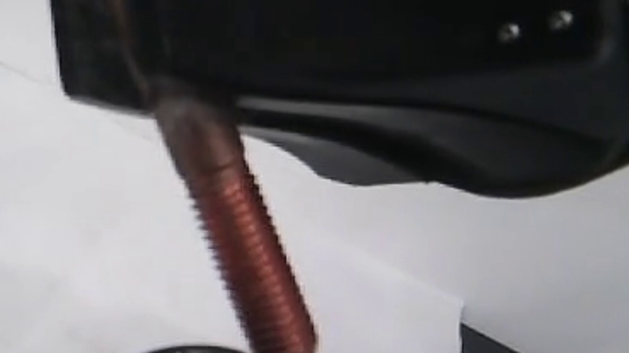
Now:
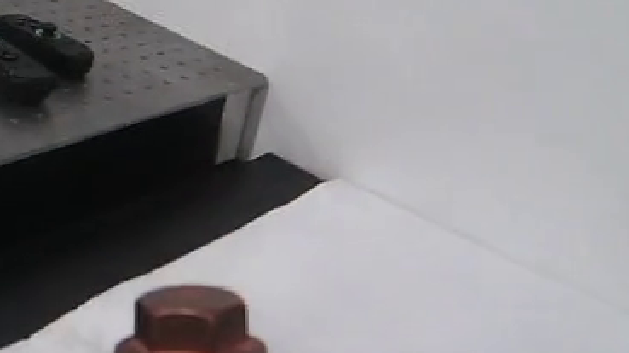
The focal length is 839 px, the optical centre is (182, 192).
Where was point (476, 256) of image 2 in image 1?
[4, 75]
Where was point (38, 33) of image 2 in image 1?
out of view
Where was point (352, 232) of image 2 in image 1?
out of view
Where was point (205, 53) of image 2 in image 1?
out of view
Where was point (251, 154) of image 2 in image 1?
out of view
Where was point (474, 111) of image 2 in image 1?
out of view
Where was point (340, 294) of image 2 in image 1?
out of view
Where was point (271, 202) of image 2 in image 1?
out of view
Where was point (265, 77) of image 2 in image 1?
out of view
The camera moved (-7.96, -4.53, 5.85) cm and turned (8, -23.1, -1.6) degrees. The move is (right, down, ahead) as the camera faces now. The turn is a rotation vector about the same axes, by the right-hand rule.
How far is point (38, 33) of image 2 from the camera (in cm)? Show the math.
Match in image 1: out of view, so can't triangulate
Depth ≈ 60.9 cm
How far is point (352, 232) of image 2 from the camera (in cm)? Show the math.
Match in image 1: out of view, so can't triangulate
Depth ≈ 61.1 cm
